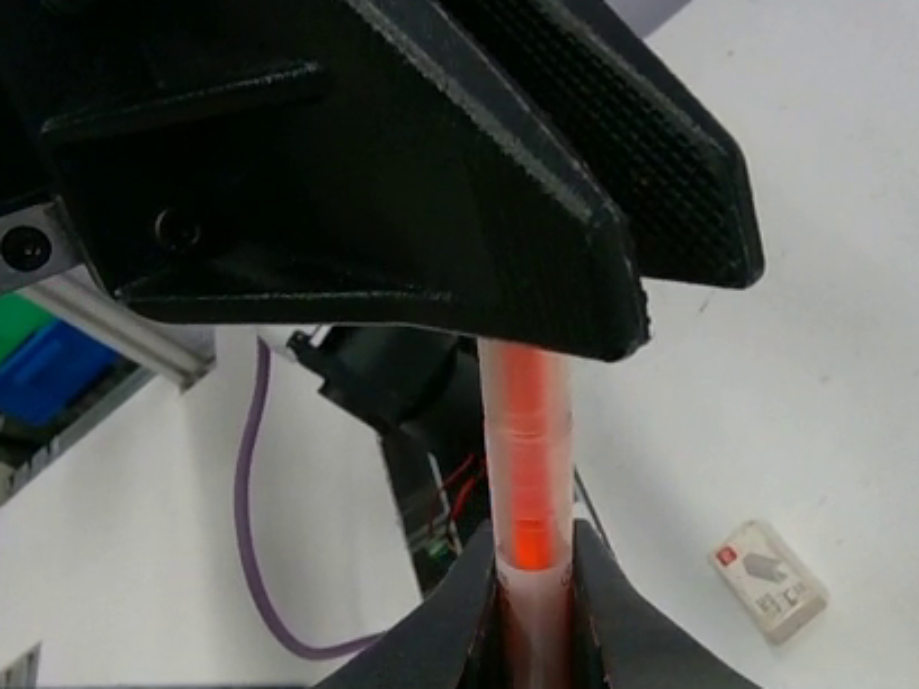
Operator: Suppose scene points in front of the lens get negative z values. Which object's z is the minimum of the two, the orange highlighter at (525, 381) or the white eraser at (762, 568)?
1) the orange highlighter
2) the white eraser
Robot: 2) the white eraser
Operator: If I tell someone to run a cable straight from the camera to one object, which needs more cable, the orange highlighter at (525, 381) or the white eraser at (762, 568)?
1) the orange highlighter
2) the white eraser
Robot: 2) the white eraser
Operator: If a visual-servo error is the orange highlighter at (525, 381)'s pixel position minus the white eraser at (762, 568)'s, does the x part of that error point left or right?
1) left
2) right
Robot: 1) left
